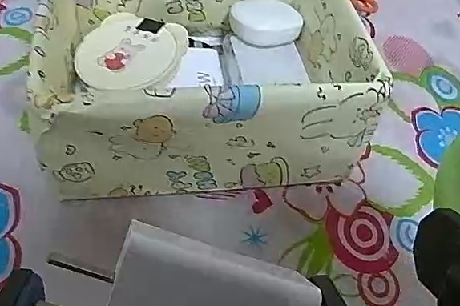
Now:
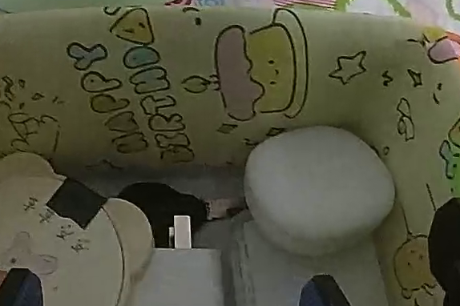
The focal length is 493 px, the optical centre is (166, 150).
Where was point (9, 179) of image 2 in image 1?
[115, 21]
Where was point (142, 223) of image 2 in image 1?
[184, 32]
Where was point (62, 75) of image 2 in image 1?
out of view
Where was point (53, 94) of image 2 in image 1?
out of view
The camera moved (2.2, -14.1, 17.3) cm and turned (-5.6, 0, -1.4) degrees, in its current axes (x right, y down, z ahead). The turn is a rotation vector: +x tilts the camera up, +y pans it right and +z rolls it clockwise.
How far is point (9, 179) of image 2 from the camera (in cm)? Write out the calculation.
Match in image 1: (115, 21)
Lens distortion: too large to triangulate
Estimated depth ~ 17.3 cm
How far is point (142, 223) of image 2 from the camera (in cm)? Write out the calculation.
Match in image 1: (184, 32)
Lens distortion: small
Without the rotation = (184, 32) rotated by (5.6, 0, 1.4) degrees = (188, -20)
Parallax in y = -20 - 223 = -243 px
Pixels from centre = -20 - 150 = -170 px
Depth = (focal length * move down - pixels from centre * move ahead) / parallax = (493 * (-14.1) - (-170) * 17.3) / (-243) = (-6951.3 - (-2941)) / (-243) = -4010.3 / (-243) = 16.5 cm
